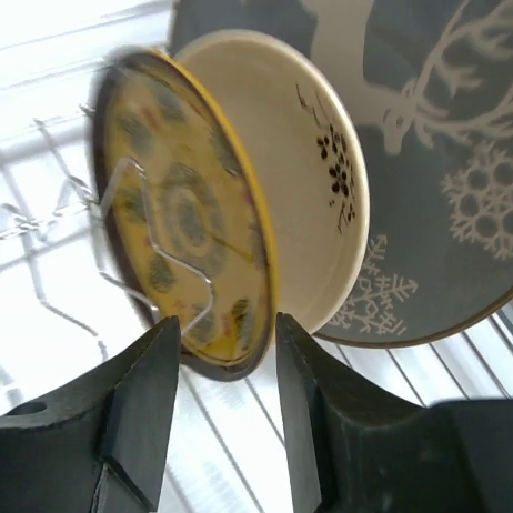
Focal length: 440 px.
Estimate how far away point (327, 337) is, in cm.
23.1
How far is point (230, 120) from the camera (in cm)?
21.2
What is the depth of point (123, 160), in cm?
21.5
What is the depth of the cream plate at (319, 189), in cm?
18.4
